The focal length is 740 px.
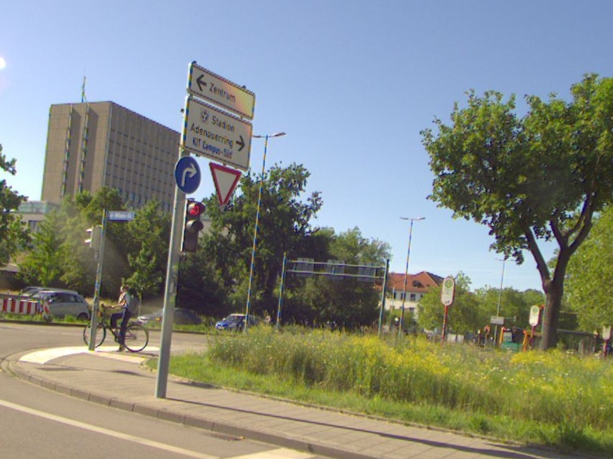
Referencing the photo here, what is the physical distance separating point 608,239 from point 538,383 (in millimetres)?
38715

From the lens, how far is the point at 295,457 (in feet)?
29.4

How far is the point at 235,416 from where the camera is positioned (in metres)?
10.9

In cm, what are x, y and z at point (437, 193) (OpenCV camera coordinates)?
(459, -117, 2720)

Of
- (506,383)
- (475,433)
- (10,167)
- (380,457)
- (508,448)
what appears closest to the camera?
(380,457)

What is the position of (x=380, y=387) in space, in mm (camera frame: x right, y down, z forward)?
(1404, 2901, 14160)

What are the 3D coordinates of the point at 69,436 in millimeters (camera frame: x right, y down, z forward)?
(-2766, 2307, 8292)

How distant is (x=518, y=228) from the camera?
85.3ft

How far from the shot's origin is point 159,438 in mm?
9021

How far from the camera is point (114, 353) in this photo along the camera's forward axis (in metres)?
18.6

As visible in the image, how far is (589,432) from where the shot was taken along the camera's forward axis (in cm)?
1147

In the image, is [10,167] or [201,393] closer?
[201,393]

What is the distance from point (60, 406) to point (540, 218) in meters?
18.7

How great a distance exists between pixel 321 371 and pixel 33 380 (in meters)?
5.57

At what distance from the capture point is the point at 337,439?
10.00m

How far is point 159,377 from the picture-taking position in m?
14.6

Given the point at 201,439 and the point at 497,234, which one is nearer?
the point at 201,439

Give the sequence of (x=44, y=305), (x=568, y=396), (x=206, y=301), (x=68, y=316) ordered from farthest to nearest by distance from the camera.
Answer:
(x=206, y=301) > (x=68, y=316) > (x=44, y=305) > (x=568, y=396)

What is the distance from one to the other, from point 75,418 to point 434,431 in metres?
5.56

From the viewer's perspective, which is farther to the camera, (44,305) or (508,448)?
(44,305)

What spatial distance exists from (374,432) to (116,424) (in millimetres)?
3813

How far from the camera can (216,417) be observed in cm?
1051

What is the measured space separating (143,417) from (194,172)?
3983 millimetres
